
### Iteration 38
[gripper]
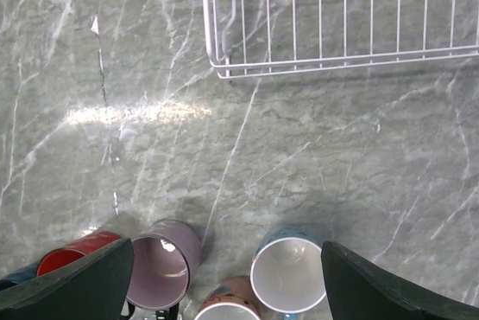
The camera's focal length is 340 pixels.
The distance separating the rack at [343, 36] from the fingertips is 34.9 cm.

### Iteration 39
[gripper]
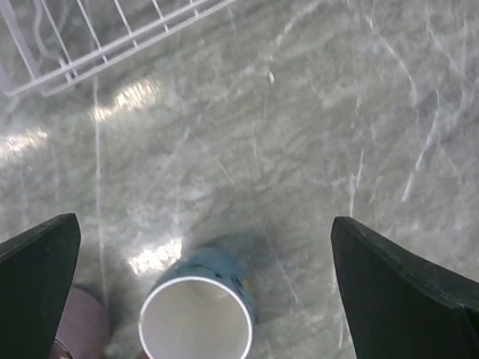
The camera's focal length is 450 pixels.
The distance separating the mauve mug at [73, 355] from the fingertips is 26.3 cm.
